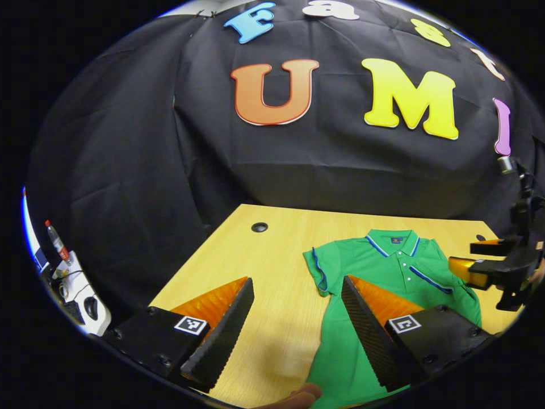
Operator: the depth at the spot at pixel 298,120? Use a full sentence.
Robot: Looking through the camera, the spot at pixel 298,120 is about 51.6 cm away.
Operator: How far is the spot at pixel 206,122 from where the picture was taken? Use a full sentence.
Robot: The estimated depth of the spot at pixel 206,122 from the camera is 57.6 cm.
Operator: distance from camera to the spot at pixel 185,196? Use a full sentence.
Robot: The z-distance from the camera to the spot at pixel 185,196 is 69.1 cm.
